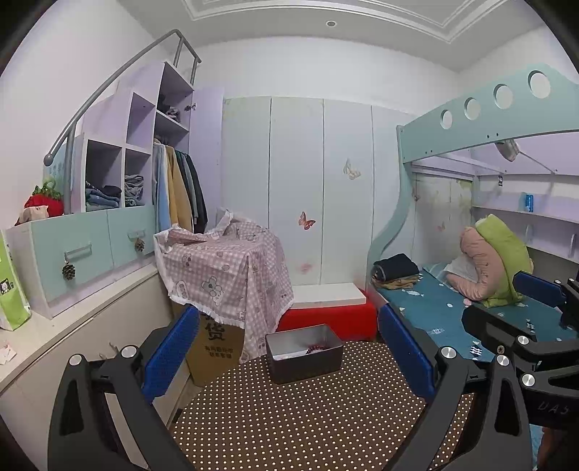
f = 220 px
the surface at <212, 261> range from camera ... 91 centimeters
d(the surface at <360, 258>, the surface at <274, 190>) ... 85 centimeters
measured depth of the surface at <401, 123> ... 152 centimeters
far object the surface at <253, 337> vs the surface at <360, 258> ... The surface at <360, 258>
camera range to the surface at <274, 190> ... 161 centimeters
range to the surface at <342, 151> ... 157 centimeters
